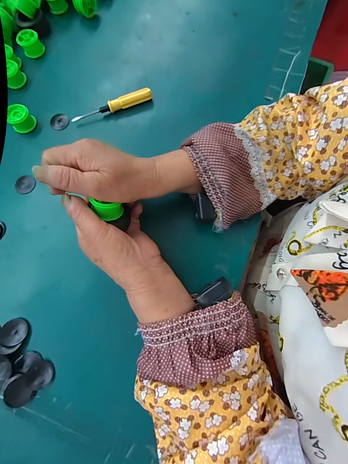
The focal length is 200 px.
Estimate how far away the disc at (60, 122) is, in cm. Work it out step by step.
Edges: (49, 122), (69, 122)
True span across the line of sight ≈ 3.1 cm
Apparent span = 69 - 49 = 20 px
Depth = focal length × true span / apparent span = 200 × 3.1 / 20 = 31.0 cm
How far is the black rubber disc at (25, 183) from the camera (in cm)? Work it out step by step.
Edges: (14, 184), (35, 184)
True span across the line of sight ≈ 3.0 cm
Apparent span = 35 - 14 = 21 px
Depth = focal length × true span / apparent span = 200 × 3.0 / 21 = 28.6 cm
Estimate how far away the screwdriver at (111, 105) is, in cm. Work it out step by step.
Edges: (71, 121), (151, 92)
True span across the line of sight ≈ 12.9 cm
Apparent span = √((151 - 71)² + (121 - 92)²) = 85 px
Depth = focal length × true span / apparent span = 200 × 12.9 / 85 = 30.4 cm
